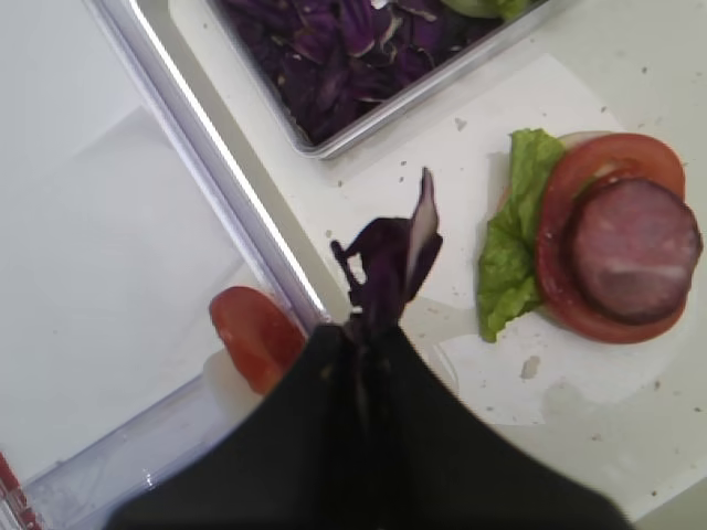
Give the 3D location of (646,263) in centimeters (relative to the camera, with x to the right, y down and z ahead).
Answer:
(11.9, 1.0, 22.3)

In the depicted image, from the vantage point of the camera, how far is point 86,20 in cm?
27.7

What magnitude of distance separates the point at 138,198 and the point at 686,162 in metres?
0.268

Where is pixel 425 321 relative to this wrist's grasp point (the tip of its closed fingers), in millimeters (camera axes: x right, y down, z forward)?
(34, 12, 143)

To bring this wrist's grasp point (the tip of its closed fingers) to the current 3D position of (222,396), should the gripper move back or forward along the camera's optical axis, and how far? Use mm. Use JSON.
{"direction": "forward", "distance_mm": 103}

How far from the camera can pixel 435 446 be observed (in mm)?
71

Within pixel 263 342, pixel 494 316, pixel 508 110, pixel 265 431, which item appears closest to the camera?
pixel 265 431

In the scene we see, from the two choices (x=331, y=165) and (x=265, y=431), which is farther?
(x=331, y=165)

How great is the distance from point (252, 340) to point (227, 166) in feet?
0.303

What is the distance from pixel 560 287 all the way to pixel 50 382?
248 mm

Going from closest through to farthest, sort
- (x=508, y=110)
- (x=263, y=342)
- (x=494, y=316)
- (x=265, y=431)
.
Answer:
(x=265, y=431) → (x=263, y=342) → (x=494, y=316) → (x=508, y=110)

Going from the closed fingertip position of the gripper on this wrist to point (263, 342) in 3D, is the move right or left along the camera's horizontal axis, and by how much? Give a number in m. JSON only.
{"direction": "left", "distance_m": 0.037}

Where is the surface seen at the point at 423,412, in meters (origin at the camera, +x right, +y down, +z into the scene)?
(0.010, 0.026, 0.081)

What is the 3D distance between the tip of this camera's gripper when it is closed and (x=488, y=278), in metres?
0.143

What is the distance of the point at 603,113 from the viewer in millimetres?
263

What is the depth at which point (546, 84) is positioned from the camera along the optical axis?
26.5cm

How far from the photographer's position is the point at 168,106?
0.273 metres

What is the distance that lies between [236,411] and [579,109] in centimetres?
21.0

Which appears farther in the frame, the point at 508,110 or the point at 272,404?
the point at 508,110

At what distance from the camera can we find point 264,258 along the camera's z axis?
267 millimetres

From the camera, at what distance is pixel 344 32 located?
256mm

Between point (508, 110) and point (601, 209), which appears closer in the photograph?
point (601, 209)

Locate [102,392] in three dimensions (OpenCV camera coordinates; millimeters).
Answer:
(-125, 76, 271)

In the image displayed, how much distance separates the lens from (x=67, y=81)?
27.6cm

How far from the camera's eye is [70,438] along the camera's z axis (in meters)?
0.271

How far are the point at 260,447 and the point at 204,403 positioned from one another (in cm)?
21.4
